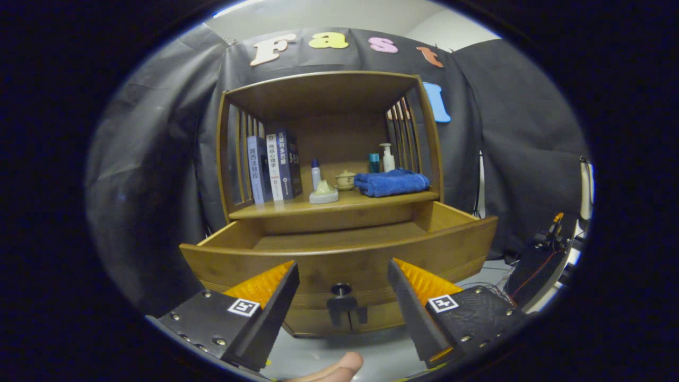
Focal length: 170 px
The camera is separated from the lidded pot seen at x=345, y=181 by 638 millimeters.
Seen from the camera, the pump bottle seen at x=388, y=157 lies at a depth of 664 millimeters.
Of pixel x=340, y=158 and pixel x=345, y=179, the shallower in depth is pixel x=345, y=179.
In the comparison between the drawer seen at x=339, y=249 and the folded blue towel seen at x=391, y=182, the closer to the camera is the drawer.
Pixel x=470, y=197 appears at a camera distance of 922 millimeters.
